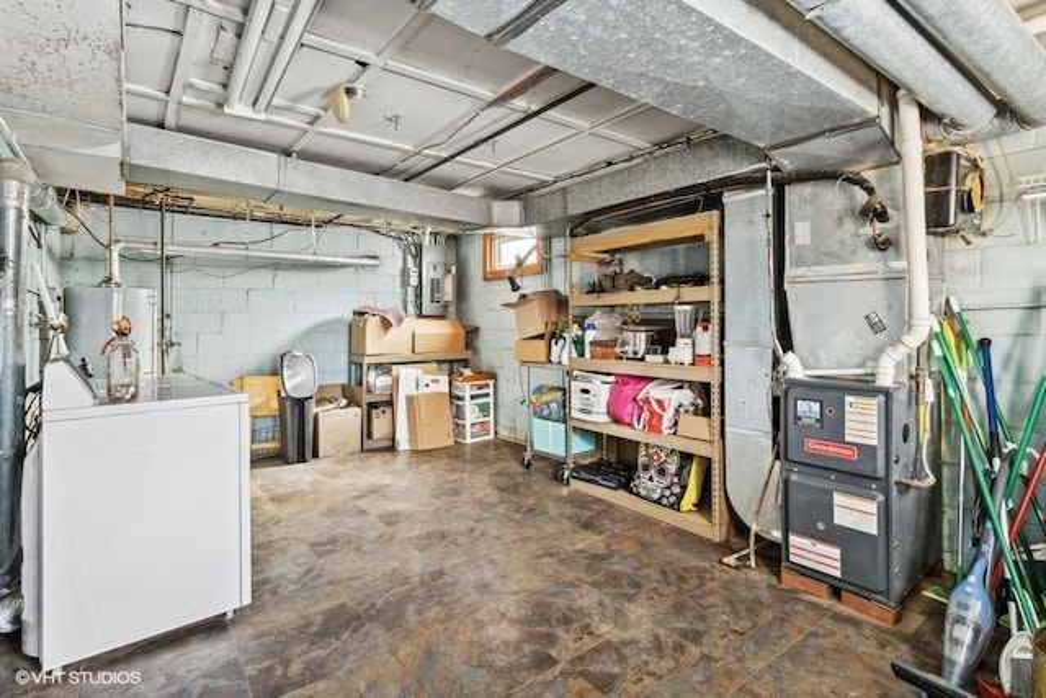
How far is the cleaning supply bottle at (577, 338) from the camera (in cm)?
405.1
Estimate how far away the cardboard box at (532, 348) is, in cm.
450.8
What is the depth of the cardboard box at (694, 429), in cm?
317.2
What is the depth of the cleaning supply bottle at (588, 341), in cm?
389.8
